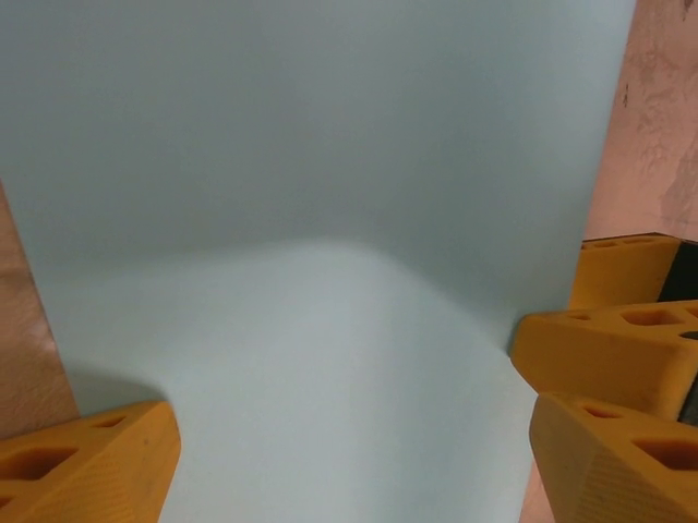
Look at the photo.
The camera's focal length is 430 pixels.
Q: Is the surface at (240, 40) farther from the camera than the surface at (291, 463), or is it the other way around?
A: Farther: the surface at (291, 463)
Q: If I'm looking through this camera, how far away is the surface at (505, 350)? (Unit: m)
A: Approximately 0.140 metres.
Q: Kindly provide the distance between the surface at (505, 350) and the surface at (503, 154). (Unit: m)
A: My estimate is 0.065 metres.
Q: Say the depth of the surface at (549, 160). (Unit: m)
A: I'd estimate 0.120 metres.
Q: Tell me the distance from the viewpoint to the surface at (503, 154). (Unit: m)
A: 0.112 metres, roughly.
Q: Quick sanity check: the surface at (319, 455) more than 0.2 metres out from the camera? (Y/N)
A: N
